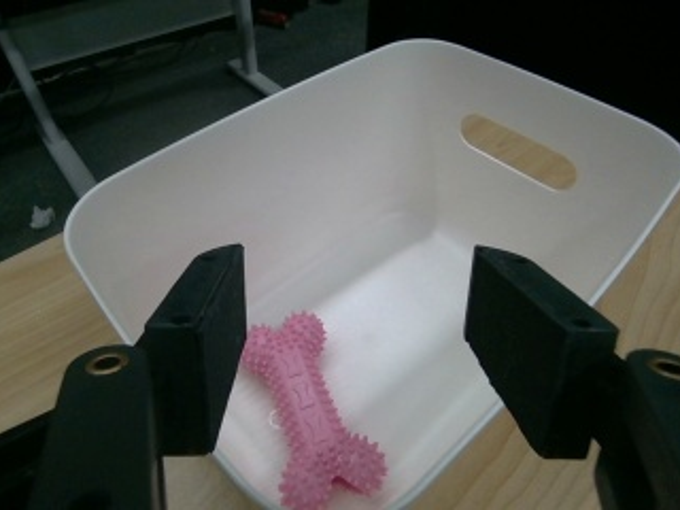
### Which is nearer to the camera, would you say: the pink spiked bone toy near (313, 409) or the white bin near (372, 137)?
The pink spiked bone toy

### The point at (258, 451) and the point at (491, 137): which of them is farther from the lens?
The point at (491, 137)

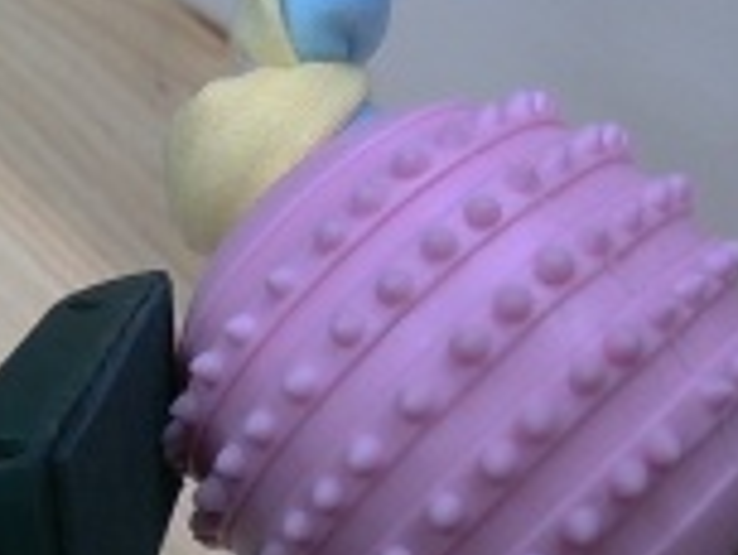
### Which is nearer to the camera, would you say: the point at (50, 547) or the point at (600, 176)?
The point at (50, 547)

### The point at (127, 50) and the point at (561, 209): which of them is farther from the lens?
The point at (127, 50)

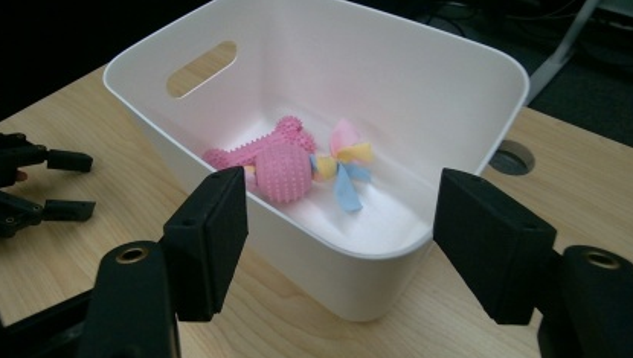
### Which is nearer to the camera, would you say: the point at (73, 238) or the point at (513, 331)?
The point at (513, 331)

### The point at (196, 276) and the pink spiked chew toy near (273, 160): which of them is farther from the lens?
The pink spiked chew toy near (273, 160)

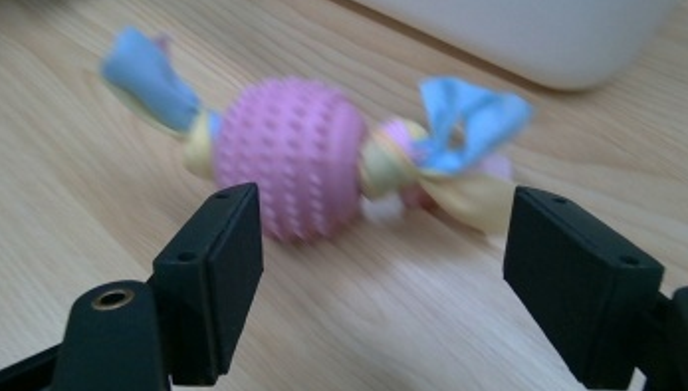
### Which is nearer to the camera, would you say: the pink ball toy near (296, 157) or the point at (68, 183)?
The pink ball toy near (296, 157)

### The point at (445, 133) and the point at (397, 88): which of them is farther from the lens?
The point at (397, 88)

